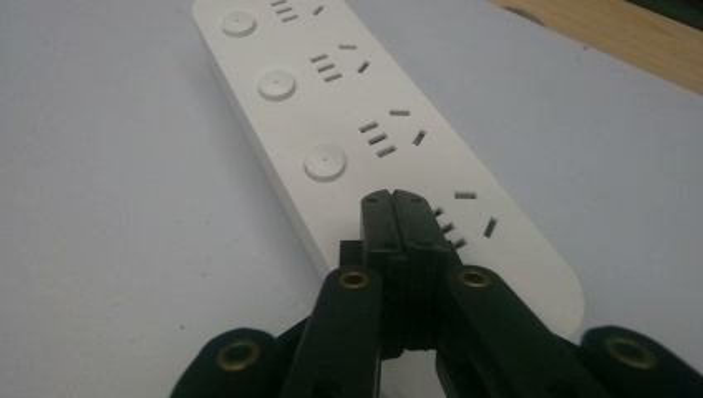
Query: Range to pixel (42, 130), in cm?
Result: 16.9 cm
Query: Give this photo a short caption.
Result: Gripper above a white power strip
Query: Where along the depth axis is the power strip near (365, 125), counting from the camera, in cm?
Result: 13.7 cm
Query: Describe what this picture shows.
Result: A black robotic gripper with closed jaws is held over a white power strip with round buttons and rows of slots, lying on a pale surface.
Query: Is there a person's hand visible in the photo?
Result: No, there is no hand in view.
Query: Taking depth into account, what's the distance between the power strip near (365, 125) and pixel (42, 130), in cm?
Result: 15.4 cm
